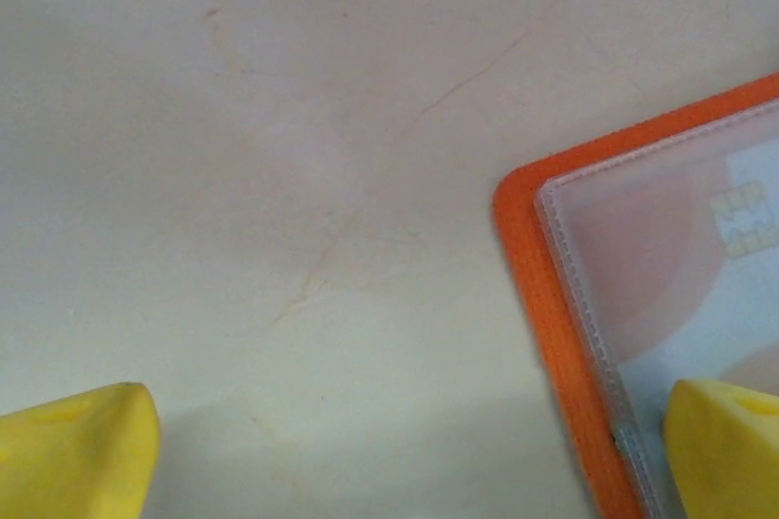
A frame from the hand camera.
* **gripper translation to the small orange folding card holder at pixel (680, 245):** Right: 4.9 cm, up: 2.1 cm and forward: 1.9 cm
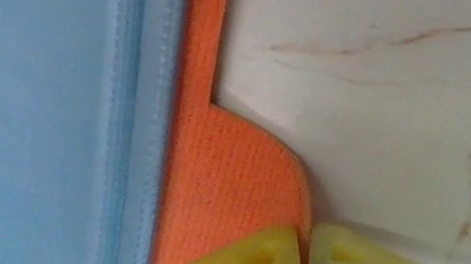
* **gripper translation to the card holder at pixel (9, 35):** Left: 5.1 cm, up: 3.0 cm and forward: 2.0 cm
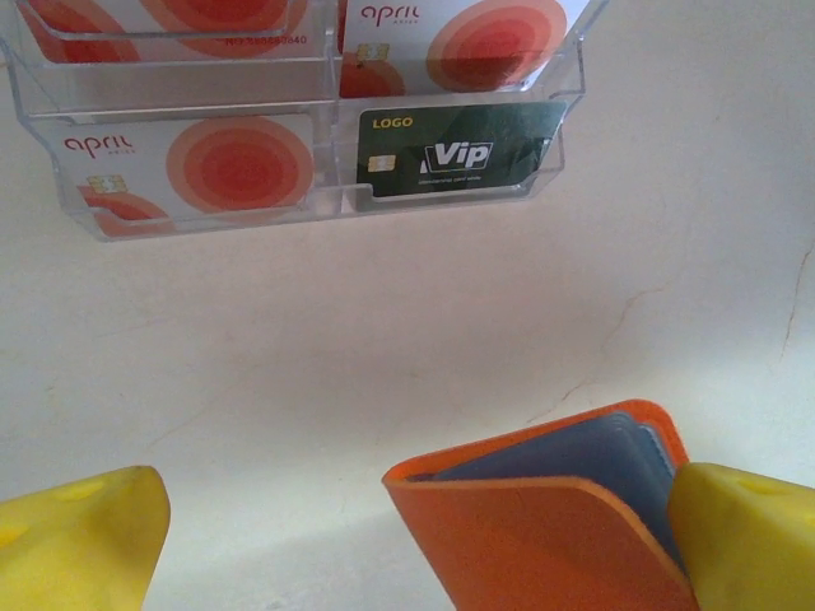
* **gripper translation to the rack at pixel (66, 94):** Left: 14.2 cm, up: 6.2 cm and forward: 14.9 cm
